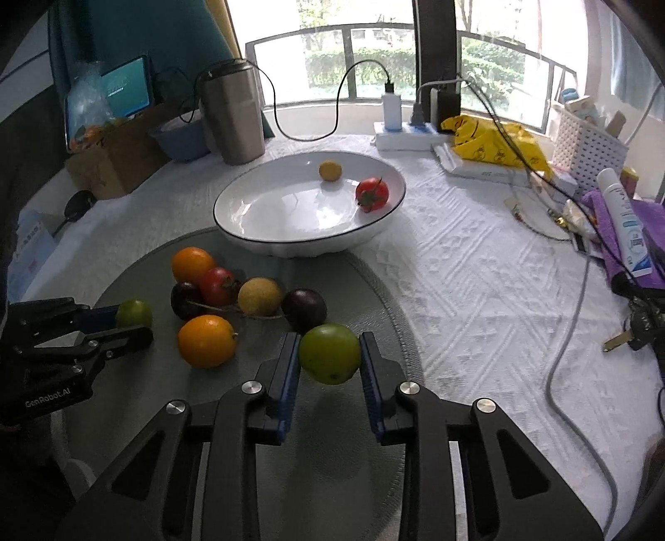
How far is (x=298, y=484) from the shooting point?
9.4 centimetres

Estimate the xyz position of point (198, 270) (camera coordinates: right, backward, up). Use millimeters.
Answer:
(-95, -171, 1)

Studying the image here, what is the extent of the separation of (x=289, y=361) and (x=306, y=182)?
0.747 ft

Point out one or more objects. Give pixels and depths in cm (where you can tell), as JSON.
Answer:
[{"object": "small yellow fruit", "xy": [331, 170], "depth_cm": 26.4}, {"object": "power strip", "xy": [405, 135], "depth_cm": 32.0}, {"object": "white bowl", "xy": [266, 216], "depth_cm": 23.8}, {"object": "mat", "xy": [374, 316], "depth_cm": 15.8}, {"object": "white basket", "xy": [589, 146]}, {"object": "red tomato", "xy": [372, 194], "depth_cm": 20.5}]

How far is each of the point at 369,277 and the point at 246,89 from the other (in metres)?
0.32

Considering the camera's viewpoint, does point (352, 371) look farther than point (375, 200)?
No

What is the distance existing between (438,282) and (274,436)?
0.488 feet

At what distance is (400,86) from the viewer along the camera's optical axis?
1.44 m

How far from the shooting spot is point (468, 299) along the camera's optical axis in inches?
6.19

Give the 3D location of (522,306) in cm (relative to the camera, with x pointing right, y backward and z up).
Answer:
(13.9, -14.4, -2.5)

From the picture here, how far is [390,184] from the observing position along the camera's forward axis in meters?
0.23

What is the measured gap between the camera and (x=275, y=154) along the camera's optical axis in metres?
0.37

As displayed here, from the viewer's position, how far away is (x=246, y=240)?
170 millimetres

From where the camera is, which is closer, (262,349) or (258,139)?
(262,349)

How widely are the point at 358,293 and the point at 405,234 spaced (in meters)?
0.07

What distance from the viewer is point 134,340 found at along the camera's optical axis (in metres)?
0.13

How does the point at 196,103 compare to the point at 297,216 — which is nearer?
the point at 297,216

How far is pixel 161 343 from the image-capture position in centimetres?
15.7
